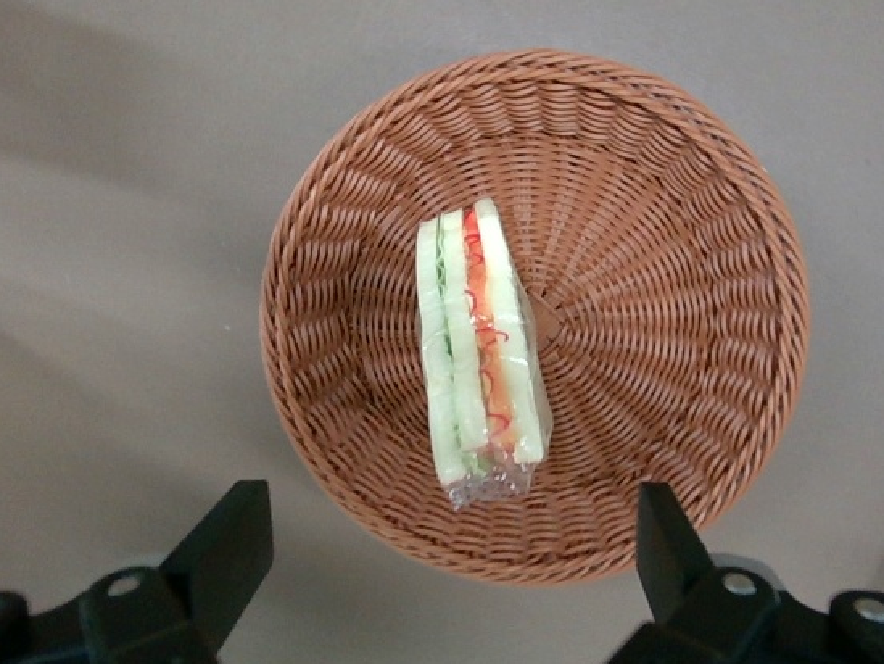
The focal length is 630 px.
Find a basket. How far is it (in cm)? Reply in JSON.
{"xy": [662, 268], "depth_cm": 36.2}
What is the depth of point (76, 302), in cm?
39.1
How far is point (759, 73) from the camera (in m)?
0.360
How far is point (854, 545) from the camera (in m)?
0.408
